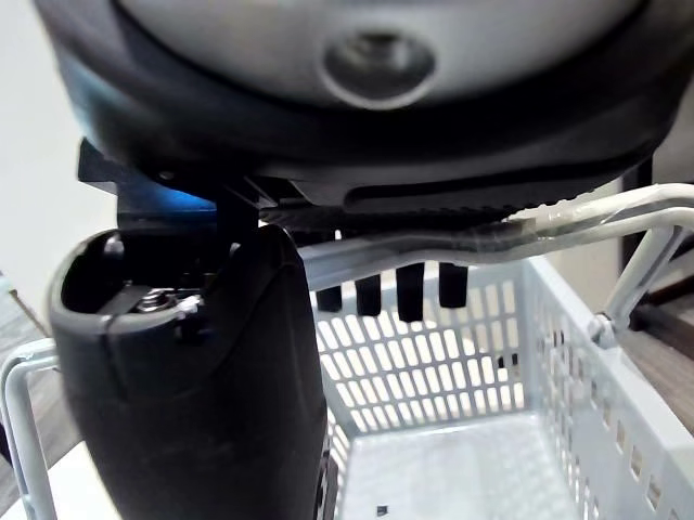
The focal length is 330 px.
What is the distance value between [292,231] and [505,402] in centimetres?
33.9

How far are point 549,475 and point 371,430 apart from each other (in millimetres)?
170

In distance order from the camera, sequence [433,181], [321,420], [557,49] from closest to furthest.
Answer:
[557,49] → [433,181] → [321,420]

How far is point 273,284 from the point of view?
2.66 inches

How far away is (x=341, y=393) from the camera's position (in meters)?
0.351

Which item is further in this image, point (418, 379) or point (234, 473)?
point (418, 379)

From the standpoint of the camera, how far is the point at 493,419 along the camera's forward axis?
0.338 m

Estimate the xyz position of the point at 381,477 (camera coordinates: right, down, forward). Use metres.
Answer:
(0.028, 0.212, 0.328)

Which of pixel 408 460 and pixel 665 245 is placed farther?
pixel 408 460

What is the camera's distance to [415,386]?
0.338 metres

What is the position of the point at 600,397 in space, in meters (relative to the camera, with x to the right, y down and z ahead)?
(0.157, 0.084, 0.208)

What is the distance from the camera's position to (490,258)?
0.099 metres

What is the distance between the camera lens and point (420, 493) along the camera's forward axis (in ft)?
1.007

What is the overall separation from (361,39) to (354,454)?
389mm

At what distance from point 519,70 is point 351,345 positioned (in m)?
0.302

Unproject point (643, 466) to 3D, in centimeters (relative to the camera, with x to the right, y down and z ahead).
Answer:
(14.8, 10.3, 16.4)

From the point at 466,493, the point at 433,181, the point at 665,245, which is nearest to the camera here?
the point at 433,181

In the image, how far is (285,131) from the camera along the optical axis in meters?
0.050

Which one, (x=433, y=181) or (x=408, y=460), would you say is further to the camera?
(x=408, y=460)

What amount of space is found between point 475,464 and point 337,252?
0.314 m

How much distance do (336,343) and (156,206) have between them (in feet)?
0.921

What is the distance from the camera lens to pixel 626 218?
11.5cm

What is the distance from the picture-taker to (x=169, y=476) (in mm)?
56
